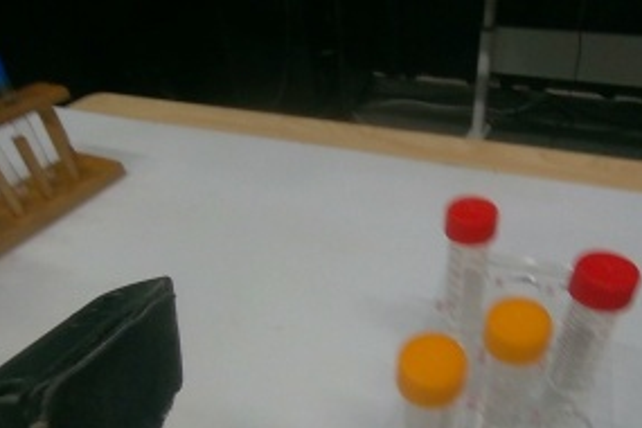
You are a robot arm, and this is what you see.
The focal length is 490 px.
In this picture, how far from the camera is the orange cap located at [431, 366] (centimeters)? 14.1 centimeters.
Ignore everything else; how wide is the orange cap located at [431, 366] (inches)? 0.7 inches.
